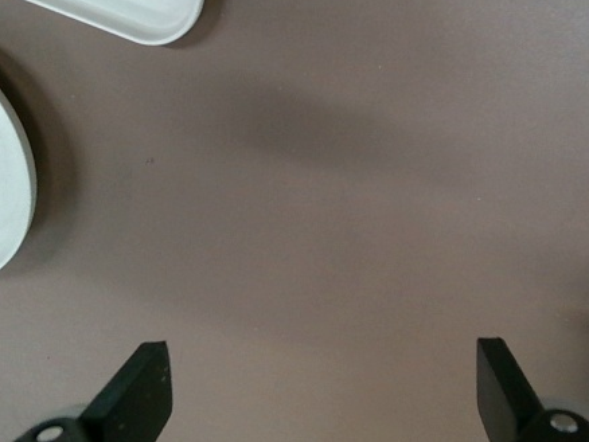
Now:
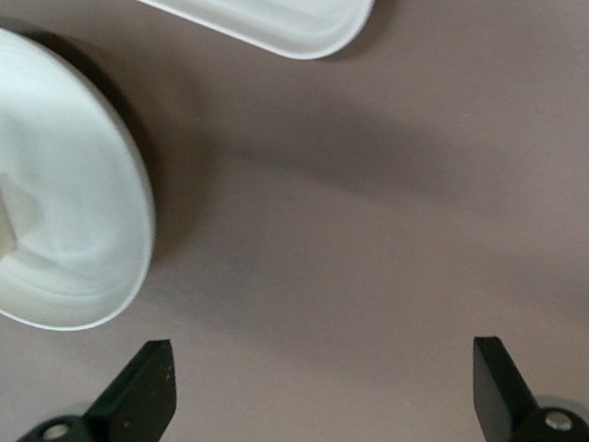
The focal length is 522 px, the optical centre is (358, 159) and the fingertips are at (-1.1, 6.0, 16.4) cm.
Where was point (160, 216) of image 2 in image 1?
[41, 181]
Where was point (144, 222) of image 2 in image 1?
[26, 187]
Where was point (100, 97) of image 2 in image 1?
out of view
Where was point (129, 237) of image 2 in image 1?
[12, 201]
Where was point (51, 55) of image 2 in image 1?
out of view
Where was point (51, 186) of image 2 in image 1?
out of view
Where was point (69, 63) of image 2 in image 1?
out of view
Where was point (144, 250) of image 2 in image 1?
[25, 212]
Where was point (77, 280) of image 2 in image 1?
out of view
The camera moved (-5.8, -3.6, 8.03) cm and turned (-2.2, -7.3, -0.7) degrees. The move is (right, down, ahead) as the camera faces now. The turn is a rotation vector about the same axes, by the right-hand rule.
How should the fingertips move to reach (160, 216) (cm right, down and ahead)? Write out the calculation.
Match in image 1: (41, 181)
Lens distortion: small
Corrected for the turn = (41, 181) rotated by (2.2, 7.3, 0.7) degrees = (126, 157)
Parallax in y = 157 - 216 = -59 px
Pixels from centre = 157 - 159 = -2 px
Depth = (focal length * move down - pixels from centre * move ahead) / parallax = (522 * (-3.6) - (-2) * 8.03) / (-59) = (-1879.2 - (-16.06)) / (-59) = -1863.14 / (-59) = 31.6 cm
Right of the camera = (x - centre x) * depth / focal length = (160 - 358) * 31.6 / 522 = -12.0 cm
Down from the camera = (y - centre y) * depth / focal length = (216 - 159) * 31.6 / 522 = 3.5 cm
Offset = (right, down, depth) - fingertips = (-12.0, 3.5, 31.6) - (-1.1, 6.0, 16.4) = (-10.9, -2.5, 15.2) cm
Between the fingers? no
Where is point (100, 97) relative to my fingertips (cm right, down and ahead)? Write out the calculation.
Match in image 1: out of view, so can't triangulate
Depth ≈ 27.9 cm
Right of the camera = (x - centre x) * depth / focal length = (100 - 358) * 27.9 / 522 = -13.8 cm
Down from the camera = (y - centre y) * depth / focal length = (97 - 159) * 27.9 / 522 = -3.3 cm
Offset = (right, down, depth) - fingertips = (-13.8, -3.3, 27.9) - (-1.1, 6.0, 16.4) = (-12.7, -9.3, 11.5) cm
Between the fingers? no
